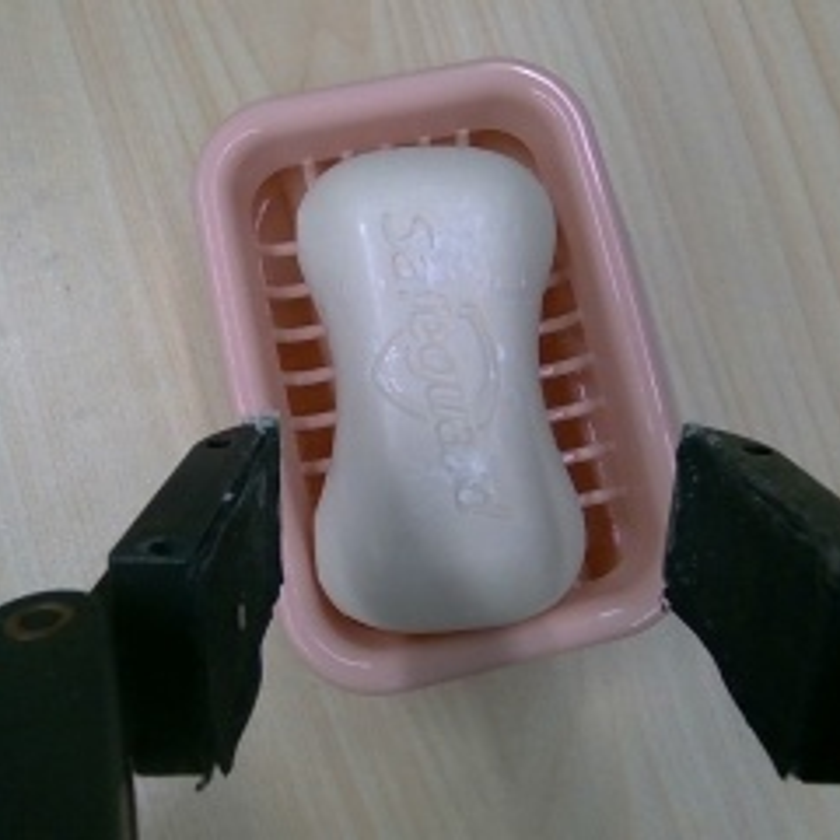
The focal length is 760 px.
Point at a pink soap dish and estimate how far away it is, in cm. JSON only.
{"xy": [498, 106], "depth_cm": 16.0}
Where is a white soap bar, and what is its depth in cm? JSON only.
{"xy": [446, 516], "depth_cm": 13.2}
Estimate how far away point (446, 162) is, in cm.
14.3
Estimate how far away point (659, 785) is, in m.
0.18
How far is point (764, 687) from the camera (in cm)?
7.6
